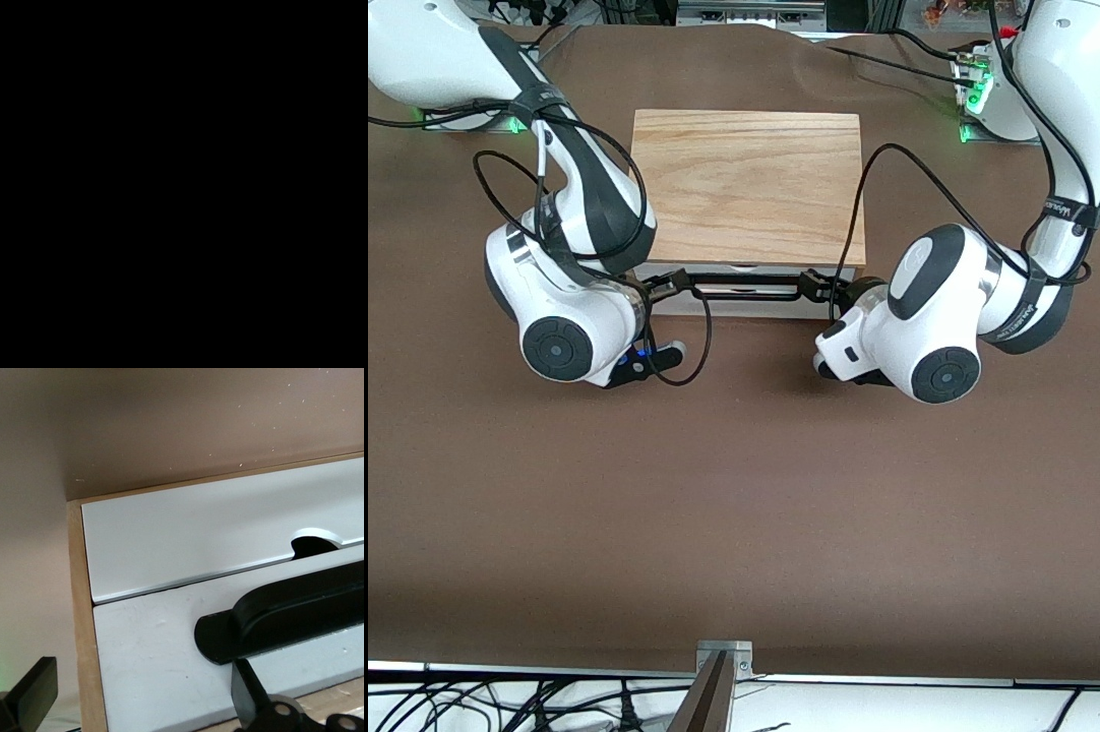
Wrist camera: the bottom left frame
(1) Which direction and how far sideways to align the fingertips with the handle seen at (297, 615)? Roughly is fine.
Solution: right: 0.09 m
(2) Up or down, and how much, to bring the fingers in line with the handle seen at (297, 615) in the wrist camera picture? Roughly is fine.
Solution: up: 0.03 m
